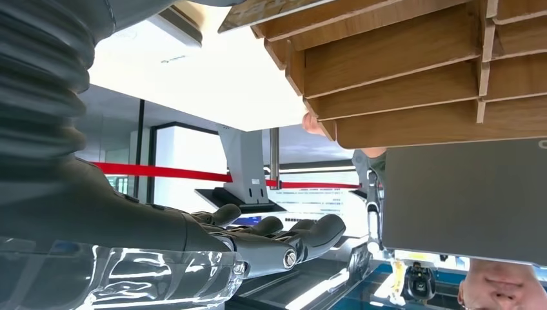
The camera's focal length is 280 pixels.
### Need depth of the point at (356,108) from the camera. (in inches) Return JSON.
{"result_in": 7.6}

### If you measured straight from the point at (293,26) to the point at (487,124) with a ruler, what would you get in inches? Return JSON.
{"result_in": 5.4}

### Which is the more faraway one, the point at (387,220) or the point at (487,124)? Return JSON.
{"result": "point at (387,220)"}

